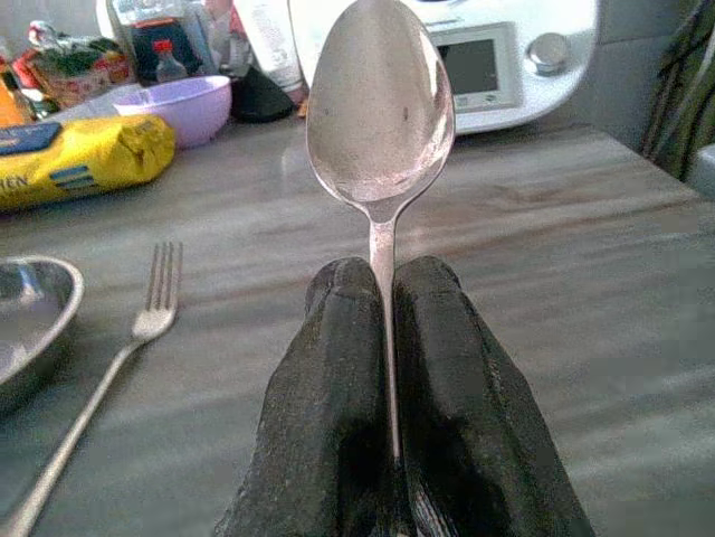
Q: What's the depth to point (40, 176)?
A: 39.3 centimeters.
Q: How far into the scene is point (361, 173), counting from the camera?
A: 12.7 centimeters.
Q: whether point (124, 511) is farther from the viewer than point (506, 404)
Write 1 for yes and 0 for no.
A: 1
